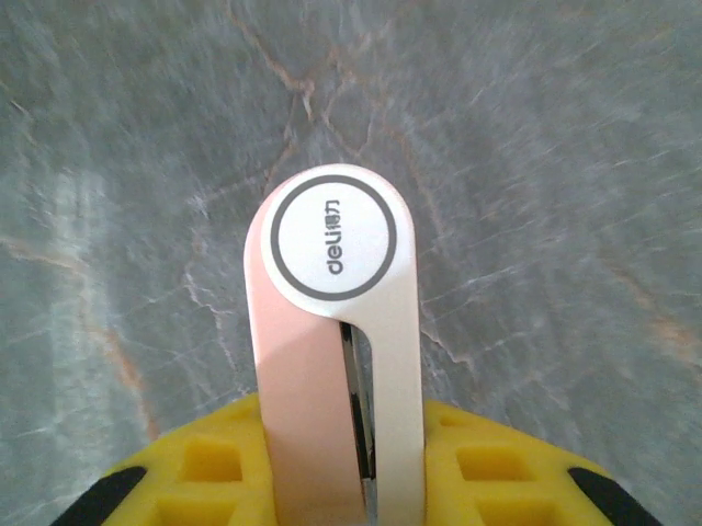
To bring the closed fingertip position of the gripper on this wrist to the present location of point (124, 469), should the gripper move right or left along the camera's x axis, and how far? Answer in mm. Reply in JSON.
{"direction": "left", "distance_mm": 35}

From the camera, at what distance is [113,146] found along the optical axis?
0.455 ft

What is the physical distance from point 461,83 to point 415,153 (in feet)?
0.106

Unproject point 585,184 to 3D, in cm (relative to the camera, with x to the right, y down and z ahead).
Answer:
(8.1, -2.6, 15.1)

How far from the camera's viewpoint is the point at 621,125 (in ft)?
0.510

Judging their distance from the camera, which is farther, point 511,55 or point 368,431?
point 511,55

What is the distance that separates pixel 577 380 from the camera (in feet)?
0.457

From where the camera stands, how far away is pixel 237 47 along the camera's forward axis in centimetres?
14.8

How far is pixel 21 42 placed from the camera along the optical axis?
0.465ft

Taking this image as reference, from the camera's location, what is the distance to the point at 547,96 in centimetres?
15.5

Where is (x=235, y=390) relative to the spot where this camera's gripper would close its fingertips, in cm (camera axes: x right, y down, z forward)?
(-3.7, 0.5, 3.7)

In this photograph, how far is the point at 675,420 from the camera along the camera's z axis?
0.459 feet

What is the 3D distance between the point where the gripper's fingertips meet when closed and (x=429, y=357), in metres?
0.049

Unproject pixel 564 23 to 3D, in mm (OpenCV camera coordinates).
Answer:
(79, -89, 161)

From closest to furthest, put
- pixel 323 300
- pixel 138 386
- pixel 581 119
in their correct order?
pixel 323 300, pixel 138 386, pixel 581 119

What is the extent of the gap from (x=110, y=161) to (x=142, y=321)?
0.053 metres

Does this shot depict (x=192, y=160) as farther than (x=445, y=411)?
Yes

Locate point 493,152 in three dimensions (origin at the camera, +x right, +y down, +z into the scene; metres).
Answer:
(0.048, -0.037, 0.150)

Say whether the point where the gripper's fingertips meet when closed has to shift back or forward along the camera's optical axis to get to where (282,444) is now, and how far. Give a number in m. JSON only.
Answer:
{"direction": "back", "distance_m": 0.022}

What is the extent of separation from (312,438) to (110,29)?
0.152 m

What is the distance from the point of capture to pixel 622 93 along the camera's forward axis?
158mm

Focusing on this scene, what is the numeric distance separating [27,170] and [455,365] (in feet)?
0.492

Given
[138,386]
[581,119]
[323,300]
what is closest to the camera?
[323,300]

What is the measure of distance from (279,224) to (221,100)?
0.094 m

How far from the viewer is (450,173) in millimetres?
147

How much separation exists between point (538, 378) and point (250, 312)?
4.15 inches
